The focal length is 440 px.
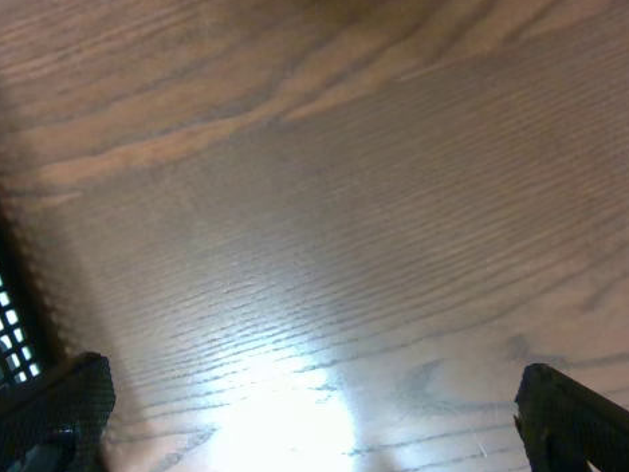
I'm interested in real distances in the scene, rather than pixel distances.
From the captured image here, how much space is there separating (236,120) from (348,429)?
22.0 cm

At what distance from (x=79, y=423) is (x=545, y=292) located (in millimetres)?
279

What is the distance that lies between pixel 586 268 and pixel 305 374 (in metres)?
0.197

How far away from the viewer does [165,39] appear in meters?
0.266

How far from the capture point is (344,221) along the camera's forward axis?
0.280m

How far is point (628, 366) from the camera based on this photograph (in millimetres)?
289

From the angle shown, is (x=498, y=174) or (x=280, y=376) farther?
(x=280, y=376)

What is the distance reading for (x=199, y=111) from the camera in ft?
0.892

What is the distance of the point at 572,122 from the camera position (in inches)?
10.55

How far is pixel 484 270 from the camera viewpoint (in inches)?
11.12

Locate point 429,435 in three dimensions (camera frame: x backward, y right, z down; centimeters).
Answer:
(-29.9, 7.9, 13.7)

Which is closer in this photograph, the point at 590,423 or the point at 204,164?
the point at 590,423

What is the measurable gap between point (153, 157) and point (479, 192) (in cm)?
20.8

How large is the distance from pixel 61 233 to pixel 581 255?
1.113 ft

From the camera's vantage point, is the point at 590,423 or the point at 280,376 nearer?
the point at 590,423

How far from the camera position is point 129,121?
0.273 m

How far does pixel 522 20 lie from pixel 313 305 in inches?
8.58

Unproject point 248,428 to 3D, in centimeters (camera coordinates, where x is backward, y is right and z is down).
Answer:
(-30.1, -4.6, 13.3)

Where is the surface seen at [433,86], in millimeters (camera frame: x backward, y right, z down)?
(-267, 73, -92)

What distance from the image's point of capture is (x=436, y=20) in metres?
0.261

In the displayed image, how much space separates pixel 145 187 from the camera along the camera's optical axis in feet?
0.916

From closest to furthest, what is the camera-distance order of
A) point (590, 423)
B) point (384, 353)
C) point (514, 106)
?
point (590, 423)
point (514, 106)
point (384, 353)

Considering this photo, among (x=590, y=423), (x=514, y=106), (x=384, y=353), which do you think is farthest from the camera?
(x=384, y=353)
